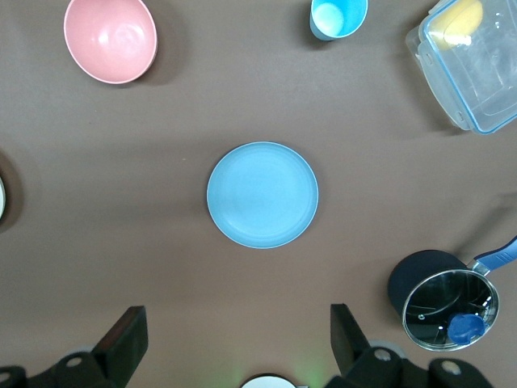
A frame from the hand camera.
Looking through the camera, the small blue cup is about 0.493 metres away.
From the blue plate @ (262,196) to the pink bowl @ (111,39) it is 0.361 metres.
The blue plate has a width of 0.204 metres.
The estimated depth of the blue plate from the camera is 0.580 metres.
